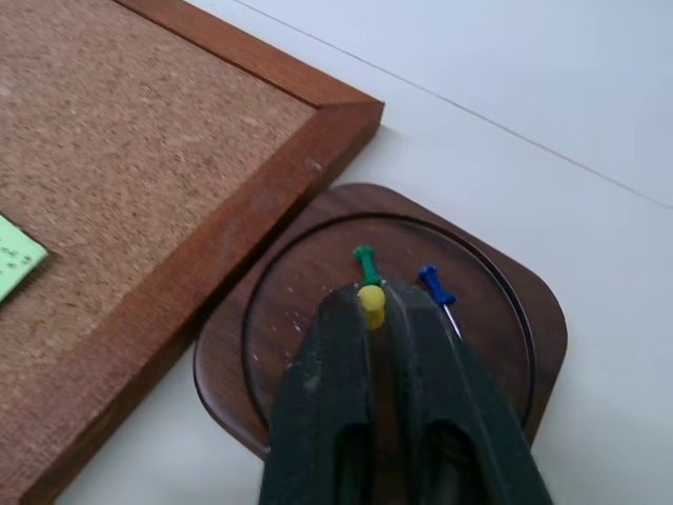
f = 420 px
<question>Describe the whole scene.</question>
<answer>A dark gripper reaches over a brown wooden coaster or tray holding green, yellow and blue pushpins. To the left is a framed cork board with a pale green note on it. Everything rests on a white surface.</answer>
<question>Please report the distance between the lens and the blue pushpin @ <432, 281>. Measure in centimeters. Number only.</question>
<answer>12.5</answer>
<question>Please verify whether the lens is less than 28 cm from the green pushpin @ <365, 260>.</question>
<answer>Yes</answer>
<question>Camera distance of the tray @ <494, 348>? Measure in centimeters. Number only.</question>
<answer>11.8</answer>
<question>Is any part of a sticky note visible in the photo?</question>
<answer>Yes, part of a sticky note shows at the left edge.</answer>
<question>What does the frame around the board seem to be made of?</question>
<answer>The frame seems to be made of reddish-brown wood.</answer>
